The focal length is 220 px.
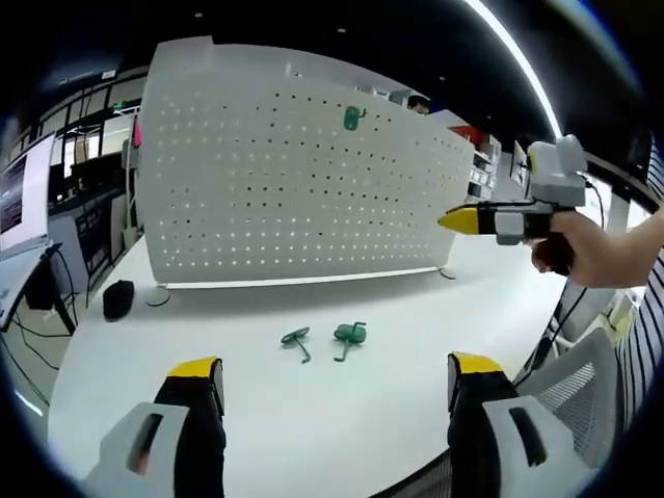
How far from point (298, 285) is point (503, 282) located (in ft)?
2.157

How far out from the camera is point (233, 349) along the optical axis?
9.81 inches

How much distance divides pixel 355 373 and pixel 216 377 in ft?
0.683

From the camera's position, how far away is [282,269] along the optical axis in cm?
40.2

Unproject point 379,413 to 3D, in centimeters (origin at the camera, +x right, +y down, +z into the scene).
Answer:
(5.4, 18.4, 19.3)

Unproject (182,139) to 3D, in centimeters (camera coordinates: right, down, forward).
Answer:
(-22.6, -16.7, 24.6)

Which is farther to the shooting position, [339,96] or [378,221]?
[378,221]

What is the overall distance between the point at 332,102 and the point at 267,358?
1.292 feet

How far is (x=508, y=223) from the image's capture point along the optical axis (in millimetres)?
163

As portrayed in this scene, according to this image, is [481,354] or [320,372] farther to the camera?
[481,354]

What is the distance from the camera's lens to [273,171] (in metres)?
0.324

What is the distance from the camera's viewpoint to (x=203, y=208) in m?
0.304

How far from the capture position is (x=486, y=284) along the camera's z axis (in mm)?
536

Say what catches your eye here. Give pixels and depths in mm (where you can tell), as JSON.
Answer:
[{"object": "black mouse", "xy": [117, 298]}, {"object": "office chair", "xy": [581, 359]}, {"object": "white pegboard plate", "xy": [300, 176], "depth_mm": 343}, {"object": "white table", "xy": [258, 405], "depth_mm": 183}]

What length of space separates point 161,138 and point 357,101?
1.077 ft

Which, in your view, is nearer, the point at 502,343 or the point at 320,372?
the point at 320,372

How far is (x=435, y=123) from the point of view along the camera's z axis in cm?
38.4

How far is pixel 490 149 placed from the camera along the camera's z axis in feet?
10.901
